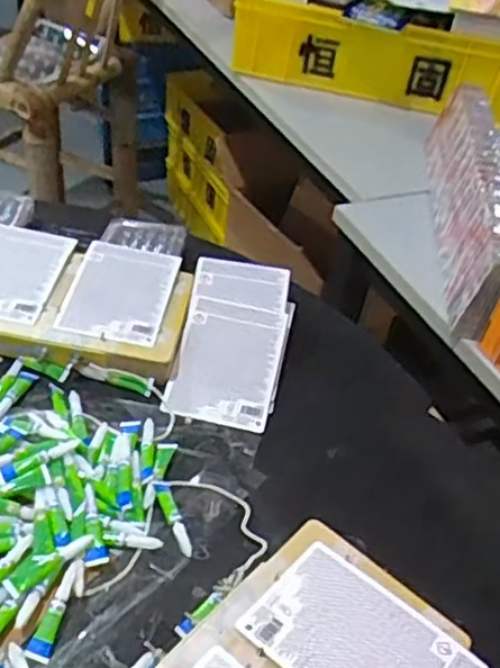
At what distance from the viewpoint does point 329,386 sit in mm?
824

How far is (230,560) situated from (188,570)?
0.040 metres

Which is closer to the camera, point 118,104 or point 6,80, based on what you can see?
point 6,80

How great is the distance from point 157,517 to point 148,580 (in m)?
0.064

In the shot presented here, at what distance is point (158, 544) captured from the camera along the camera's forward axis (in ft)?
2.004

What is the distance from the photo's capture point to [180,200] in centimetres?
246.8

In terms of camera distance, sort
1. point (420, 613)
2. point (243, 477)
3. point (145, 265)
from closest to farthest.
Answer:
1. point (420, 613)
2. point (243, 477)
3. point (145, 265)

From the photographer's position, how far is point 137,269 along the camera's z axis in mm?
857

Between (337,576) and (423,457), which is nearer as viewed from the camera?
(337,576)

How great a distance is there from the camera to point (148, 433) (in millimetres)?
707

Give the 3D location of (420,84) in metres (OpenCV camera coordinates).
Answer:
(0.314, -0.456, 1.387)

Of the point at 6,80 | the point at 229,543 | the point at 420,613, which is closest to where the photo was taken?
the point at 420,613

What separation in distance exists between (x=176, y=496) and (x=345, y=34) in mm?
984

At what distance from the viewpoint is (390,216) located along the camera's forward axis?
1.162 m

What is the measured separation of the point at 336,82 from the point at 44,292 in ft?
2.808

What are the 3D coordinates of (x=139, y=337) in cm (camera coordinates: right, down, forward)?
(-12.2, 0.5, 77.2)

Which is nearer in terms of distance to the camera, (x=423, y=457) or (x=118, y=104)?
(x=423, y=457)

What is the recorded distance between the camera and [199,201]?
7.605ft

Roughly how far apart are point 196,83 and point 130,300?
5.013 feet

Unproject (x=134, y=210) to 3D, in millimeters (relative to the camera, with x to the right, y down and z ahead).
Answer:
(-395, -411, 2409)

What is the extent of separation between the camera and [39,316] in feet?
2.564

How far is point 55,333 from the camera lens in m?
0.767

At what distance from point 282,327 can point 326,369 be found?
0.236 ft
